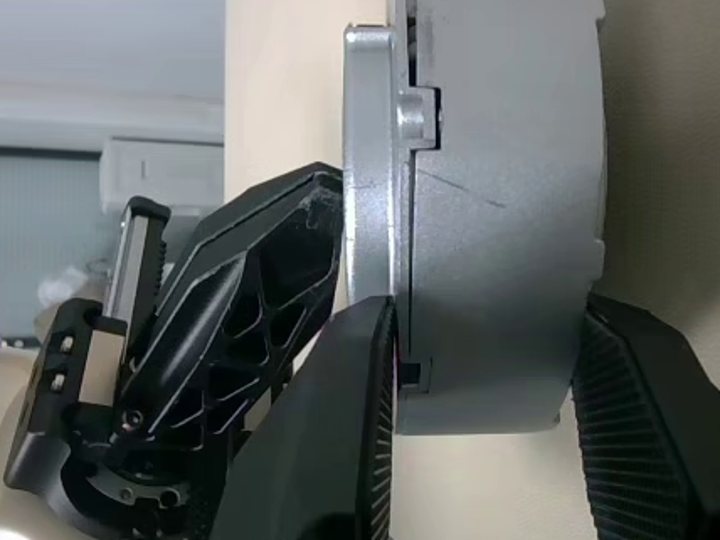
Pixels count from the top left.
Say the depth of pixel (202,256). 0.119 m
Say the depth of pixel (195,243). 0.133 m
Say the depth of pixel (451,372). 0.092 m
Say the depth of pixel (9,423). 0.148 m
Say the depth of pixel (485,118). 0.082 m
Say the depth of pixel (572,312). 0.086 m
